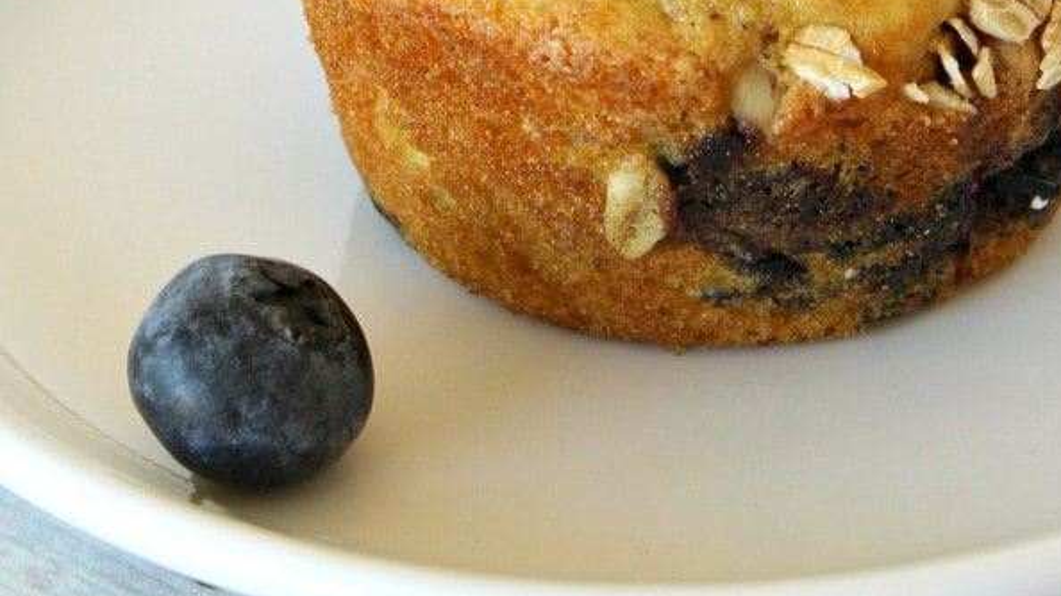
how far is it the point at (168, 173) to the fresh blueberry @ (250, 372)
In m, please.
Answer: approximately 0.038 m
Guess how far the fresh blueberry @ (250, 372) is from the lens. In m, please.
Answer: approximately 0.275 m
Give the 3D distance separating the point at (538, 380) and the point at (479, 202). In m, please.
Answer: approximately 0.015 m
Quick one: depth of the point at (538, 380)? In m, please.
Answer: approximately 0.295 m
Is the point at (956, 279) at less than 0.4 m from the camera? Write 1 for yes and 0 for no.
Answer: 1
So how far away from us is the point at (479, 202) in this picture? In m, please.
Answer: approximately 0.302 m
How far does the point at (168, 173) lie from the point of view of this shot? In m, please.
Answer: approximately 0.310 m
